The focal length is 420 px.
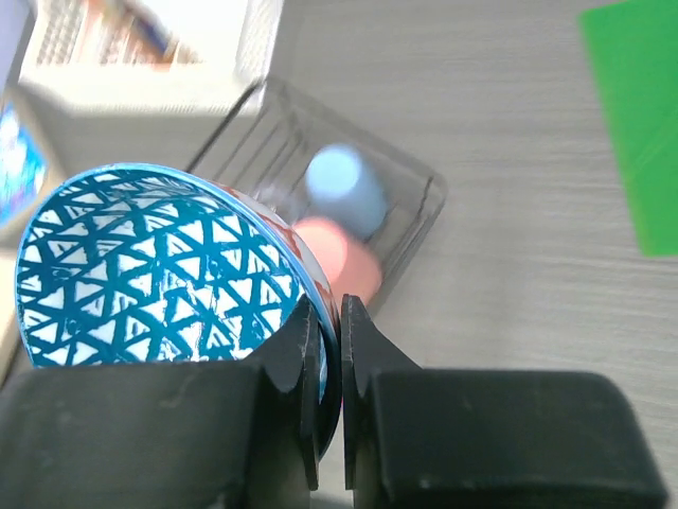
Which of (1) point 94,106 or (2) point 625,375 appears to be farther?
(1) point 94,106

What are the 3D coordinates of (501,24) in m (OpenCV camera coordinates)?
(0.206, -0.292, 0.525)

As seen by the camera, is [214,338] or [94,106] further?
[94,106]

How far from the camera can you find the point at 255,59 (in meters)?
0.543

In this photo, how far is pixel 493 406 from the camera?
0.106 feet

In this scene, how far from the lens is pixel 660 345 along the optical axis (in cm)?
41.3

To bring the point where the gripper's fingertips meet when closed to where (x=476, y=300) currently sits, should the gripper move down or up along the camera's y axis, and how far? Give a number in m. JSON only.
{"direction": "down", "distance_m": 0.034}

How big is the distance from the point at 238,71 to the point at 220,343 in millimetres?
427

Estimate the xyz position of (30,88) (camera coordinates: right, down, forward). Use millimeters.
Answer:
(-508, -271, 672)

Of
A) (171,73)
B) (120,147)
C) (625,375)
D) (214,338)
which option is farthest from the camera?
(120,147)

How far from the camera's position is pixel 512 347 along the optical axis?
44.0 centimetres

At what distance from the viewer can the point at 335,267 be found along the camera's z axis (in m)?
0.340

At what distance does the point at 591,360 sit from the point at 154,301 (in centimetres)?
43.0

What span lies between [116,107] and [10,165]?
0.178 m

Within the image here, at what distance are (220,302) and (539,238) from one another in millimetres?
399

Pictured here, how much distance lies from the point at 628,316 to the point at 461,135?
10.61 inches

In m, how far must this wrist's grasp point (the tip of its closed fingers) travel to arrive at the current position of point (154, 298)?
0.073

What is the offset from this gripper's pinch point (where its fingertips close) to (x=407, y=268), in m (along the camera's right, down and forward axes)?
(0.080, -0.001, 0.332)

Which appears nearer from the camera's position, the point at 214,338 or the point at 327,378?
the point at 327,378

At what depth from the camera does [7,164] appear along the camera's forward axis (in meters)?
0.613

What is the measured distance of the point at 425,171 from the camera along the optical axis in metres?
0.503

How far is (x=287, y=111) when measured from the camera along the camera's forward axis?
22.08 inches

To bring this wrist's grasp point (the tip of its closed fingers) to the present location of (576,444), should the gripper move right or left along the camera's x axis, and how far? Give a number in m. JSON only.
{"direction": "right", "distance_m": 0.020}

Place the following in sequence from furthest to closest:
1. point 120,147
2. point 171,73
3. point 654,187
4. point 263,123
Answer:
point 120,147, point 263,123, point 171,73, point 654,187

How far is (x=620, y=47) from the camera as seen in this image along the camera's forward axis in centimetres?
48.7

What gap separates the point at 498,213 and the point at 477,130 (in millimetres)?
107

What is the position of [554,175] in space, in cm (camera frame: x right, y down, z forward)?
(24.4, -9.0, 47.1)
